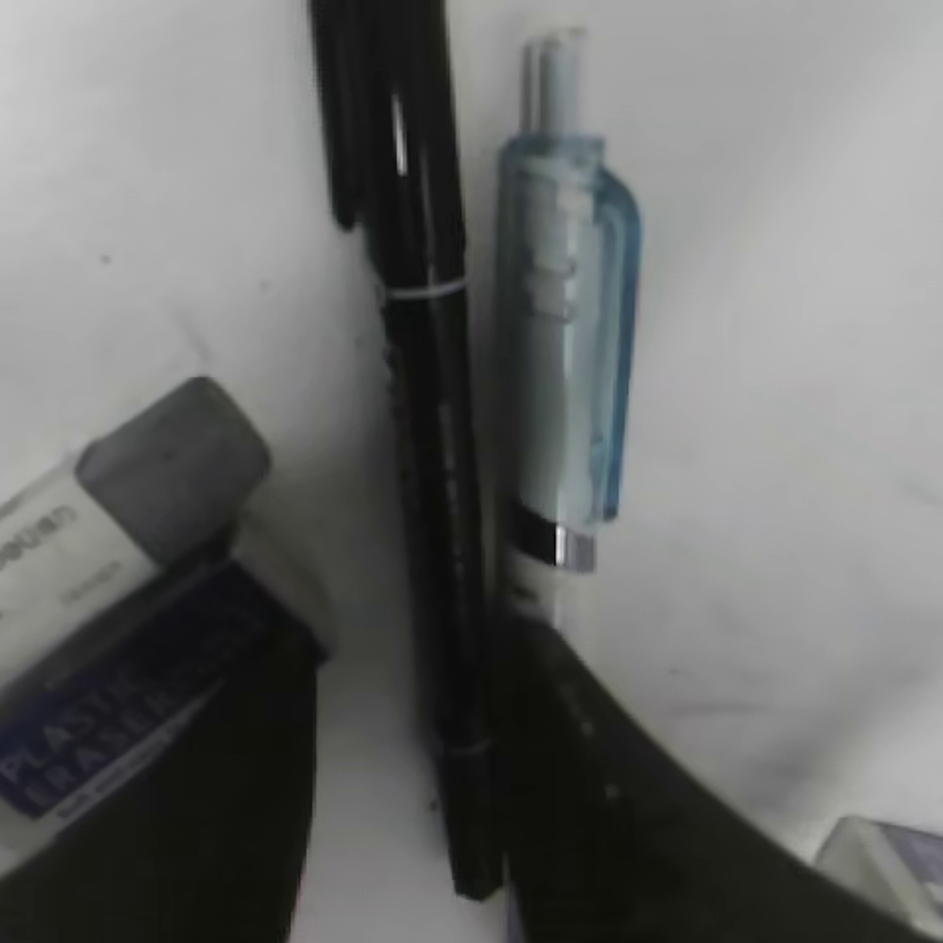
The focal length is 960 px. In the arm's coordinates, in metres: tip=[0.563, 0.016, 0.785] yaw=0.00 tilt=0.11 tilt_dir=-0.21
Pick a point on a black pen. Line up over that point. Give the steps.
Black pen: pixel (427, 494)
Going straight down, the gripper lands at: (398, 663)
Error right in the image ≈ 0.002 m
Error up in the image ≈ 0.029 m
Image right, in the arm's axes = (cos(yaw), sin(yaw)) = (cos(0.00), sin(0.00)) = (1.000, 0.000)
Image up, in the arm's axes = (-sin(yaw), cos(yaw)) = (0.000, 1.000)
Move = error right × image right + error up × image up = 0.002 × (1.000, 0.000) + 0.029 × (0.000, 1.000) = (0.002, 0.029) m
New position = tip + move = (0.563, 0.016) + (0.002, 0.029) = (0.565, 0.045) m
Distance to move = √(0.002² + 0.029²) = 0.029 m
Lined up before moving (within 0.02 m)? 0.029 ≥ 0.02, so no
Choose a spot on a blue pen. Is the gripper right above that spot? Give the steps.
Blue pen: pixel (564, 376)
Going straight down, the gripper lands at: (398, 663)
Error right in the image ≈ 0.019 m
Error up in the image ≈ 0.042 m
Image right, in the arm's axes = (cos(yaw), sin(yaw)) = (cos(0.00), sin(0.00)) = (1.000, 0.000)
Image up, in the arm's axes = (-sin(yaw), cos(yaw)) = (0.000, 1.000)
Move = error right × image right + error up × image up = 0.019 × (1.000, 0.000) + 0.042 × (0.000, 1.000) = (0.019, 0.042) m
New position = tip + move = (0.563, 0.016) + (0.019, 0.042) = (0.582, 0.058) m
Distance to move = √(0.019² + 0.042²) = 0.046 m
Lined up (within 0.02 m)? 0.046 ≥ 0.02, so no
